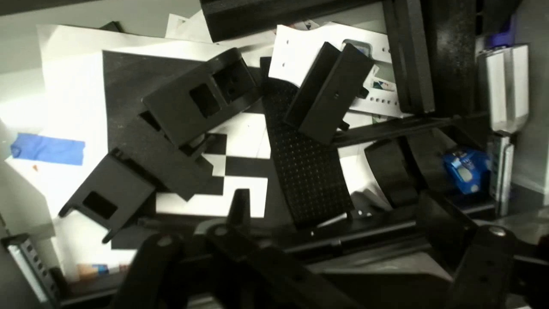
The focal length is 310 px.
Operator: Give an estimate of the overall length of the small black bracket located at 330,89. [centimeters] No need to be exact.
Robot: I'd say 8 cm.
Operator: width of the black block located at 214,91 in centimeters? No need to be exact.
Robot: I'd estimate 4 cm.
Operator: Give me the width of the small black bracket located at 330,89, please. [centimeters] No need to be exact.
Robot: I'd say 4 cm.
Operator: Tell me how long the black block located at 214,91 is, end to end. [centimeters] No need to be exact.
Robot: It's 9 cm long.
